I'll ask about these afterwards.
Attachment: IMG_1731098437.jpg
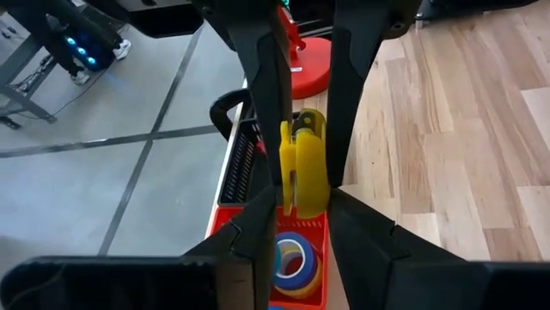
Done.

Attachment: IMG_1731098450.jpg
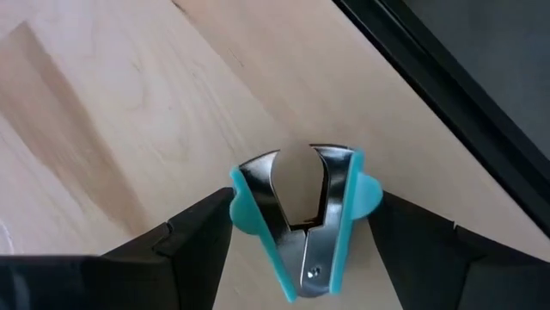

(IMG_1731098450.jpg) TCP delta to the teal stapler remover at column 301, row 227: Left 1 millimeter, down 3 millimeters, back 10 millimeters.
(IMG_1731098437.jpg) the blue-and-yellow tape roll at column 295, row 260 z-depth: 326 millimeters.
